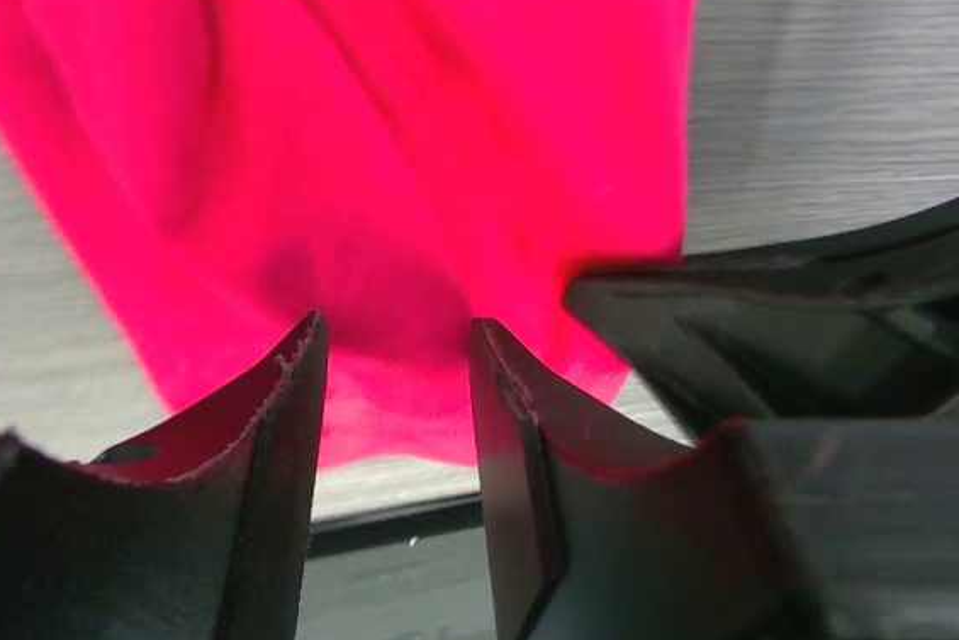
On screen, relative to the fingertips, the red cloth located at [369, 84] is higher.
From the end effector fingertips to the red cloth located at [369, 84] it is 5.8 cm.
